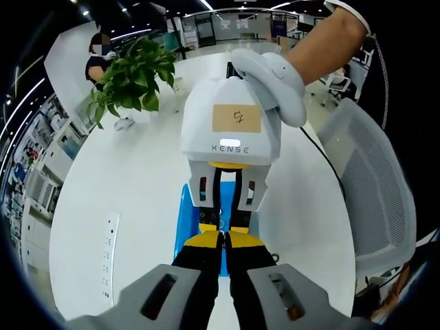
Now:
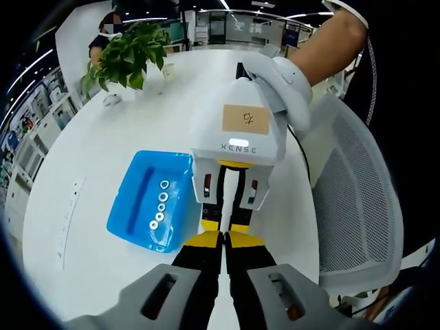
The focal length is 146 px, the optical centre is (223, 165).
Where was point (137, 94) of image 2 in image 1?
[151, 115]
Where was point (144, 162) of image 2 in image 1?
hidden
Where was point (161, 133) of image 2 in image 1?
hidden
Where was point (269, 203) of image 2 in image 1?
[310, 210]
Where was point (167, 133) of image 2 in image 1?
hidden
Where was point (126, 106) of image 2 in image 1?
[141, 128]
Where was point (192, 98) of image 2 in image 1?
hidden
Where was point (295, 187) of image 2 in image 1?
[327, 191]
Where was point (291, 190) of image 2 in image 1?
[325, 194]
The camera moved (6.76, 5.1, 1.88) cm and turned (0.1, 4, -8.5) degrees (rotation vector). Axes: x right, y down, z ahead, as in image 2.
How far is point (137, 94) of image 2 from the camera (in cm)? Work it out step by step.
Match in image 1: (151, 115)
Lens distortion: too large to triangulate
Estimated depth ≈ 49.7 cm
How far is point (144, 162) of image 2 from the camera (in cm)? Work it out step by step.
Match in image 1: hidden, so can't triangulate
Estimated depth ≈ 26.8 cm
